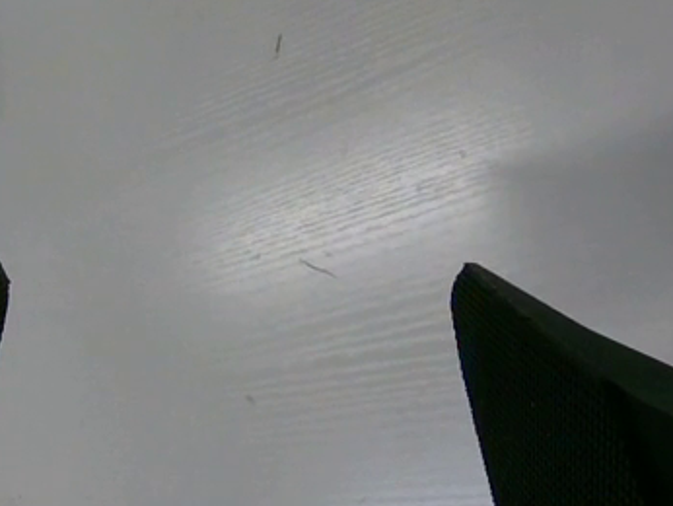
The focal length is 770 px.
- What's the 3D distance the spot at x=399, y=320 to the spot at x=495, y=427? (Unit: centimeters) Round it.
- Around 19 cm.
- The spot at x=343, y=462 and the spot at x=566, y=53: which one is nearer to the camera?
- The spot at x=566, y=53.
- How far away from the viewer does the spot at x=399, y=320 sit? (Unit: centimeters) Round it.
- Around 32 cm.
- The spot at x=109, y=335 nearer to the lens than the spot at x=605, y=108? Write 1 for yes and 0 for no.
- 0
